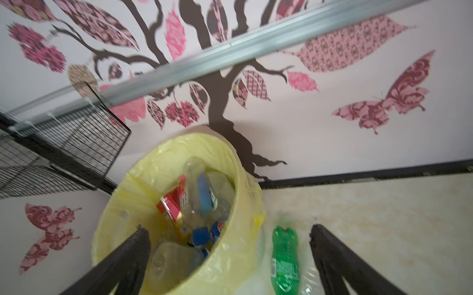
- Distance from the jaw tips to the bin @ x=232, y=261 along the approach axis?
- about 57 millimeters
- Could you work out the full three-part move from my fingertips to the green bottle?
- 123 millimeters to the right, 297 millimeters down and 146 millimeters forward
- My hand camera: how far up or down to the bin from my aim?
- 129 millimeters down
